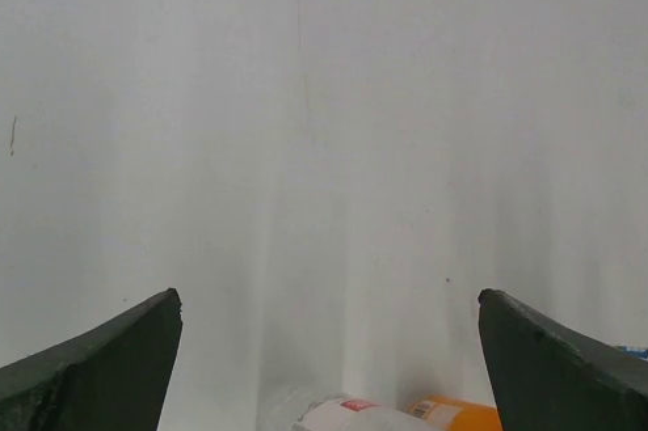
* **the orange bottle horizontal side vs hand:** Right.
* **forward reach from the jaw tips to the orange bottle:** 4.0 centimeters.
